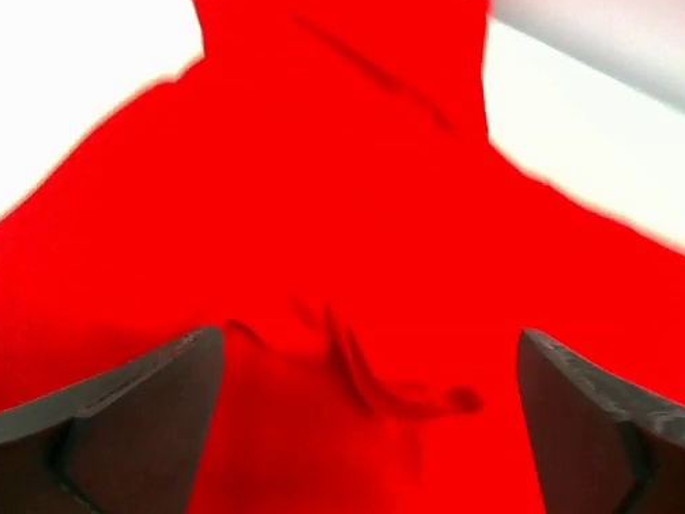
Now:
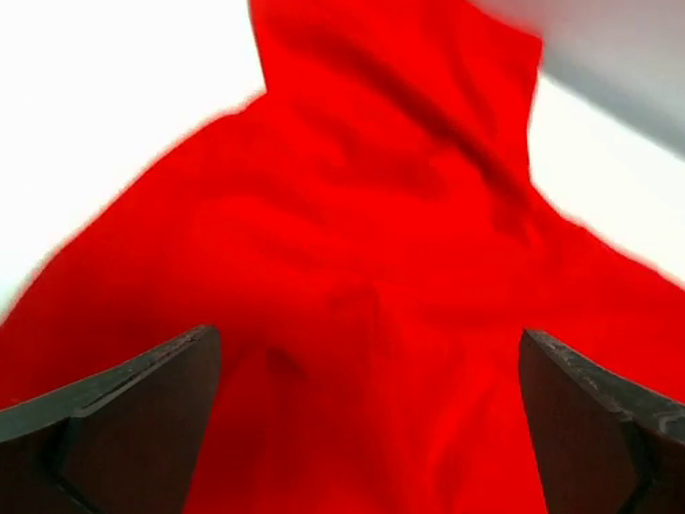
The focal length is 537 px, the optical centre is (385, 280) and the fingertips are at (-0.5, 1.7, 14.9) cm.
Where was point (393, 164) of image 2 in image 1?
[345, 129]
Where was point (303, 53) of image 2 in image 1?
[242, 19]
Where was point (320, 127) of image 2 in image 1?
[264, 93]
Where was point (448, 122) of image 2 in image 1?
[399, 84]
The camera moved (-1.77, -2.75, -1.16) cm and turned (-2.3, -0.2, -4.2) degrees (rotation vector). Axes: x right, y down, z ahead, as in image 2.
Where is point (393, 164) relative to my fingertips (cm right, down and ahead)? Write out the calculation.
Same point in image 1: (345, 129)
Lens distortion: small
Without the rotation = (345, 129) rotated by (2.3, 0.2, 4.2) degrees = (358, 103)
Shift in y = 103 - 164 = -61 px
Pixels from centre = 103 - 280 = -177 px
Depth = (focal length · move down - pixels from centre · move ahead) / shift = (537 · (-2.75) - (-177) · (-1.16)) / (-61) = (-1476.75 - 205.32) / (-61) = -1682.07 / (-61) = 27.6 cm
Right of the camera = (x - centre x) · depth / focal length = (393 - 385) · 27.6 / 537 = 0.4 cm
Down from the camera = (y - centre y) · depth / focal length = (164 - 280) · 27.6 / 537 = -6.0 cm
Offset = (right, down, depth) - fingertips = (0.4, -6.0, 27.6) - (-0.5, 1.7, 14.9) = (0.9, -7.7, 12.7) cm
Is that point where the fingertips would close? no
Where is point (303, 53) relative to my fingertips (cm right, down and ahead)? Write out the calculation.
Same point in image 1: (242, 19)
Lens distortion: small
Without the rotation = (242, 19) rotated by (2.3, 0.2, 4.2) degrees = (262, -18)
Shift in y = -18 - 53 = -71 px
Pixels from centre = -18 - 280 = -298 px
Depth = (focal length · move down - pixels from centre · move ahead) / shift = (537 · (-2.75) - (-298) · (-1.16)) / (-71) = (-1476.75 - 345.68) / (-71) = -1822.43 / (-71) = 25.7 cm
Right of the camera = (x - centre x) · depth / focal length = (303 - 385) · 25.7 / 537 = -3.9 cm
Down from the camera = (y - centre y) · depth / focal length = (53 - 280) · 25.7 / 537 = -10.9 cm
Offset = (right, down, depth) - fingertips = (-3.9, -10.9, 25.7) - (-0.5, 1.7, 14.9) = (-3.4, -12.6, 10.8) cm
Is that point where the fingertips would close? no
